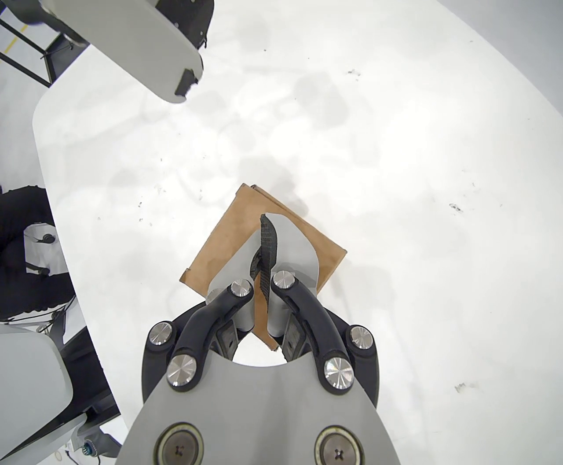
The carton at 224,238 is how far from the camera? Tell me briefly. It's roughly 134 millimeters from the lens.
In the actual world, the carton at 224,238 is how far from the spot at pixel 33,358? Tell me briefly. About 426 millimeters.
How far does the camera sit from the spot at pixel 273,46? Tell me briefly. Around 257 millimeters.
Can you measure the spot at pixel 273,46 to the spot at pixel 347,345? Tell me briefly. They're about 328 millimeters apart.
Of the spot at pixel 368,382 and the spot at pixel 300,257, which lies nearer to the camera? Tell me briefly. That would be the spot at pixel 368,382.
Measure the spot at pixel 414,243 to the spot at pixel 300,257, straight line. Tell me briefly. Straight line: 158 millimeters.
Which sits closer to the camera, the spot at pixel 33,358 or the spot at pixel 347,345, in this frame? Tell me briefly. the spot at pixel 347,345
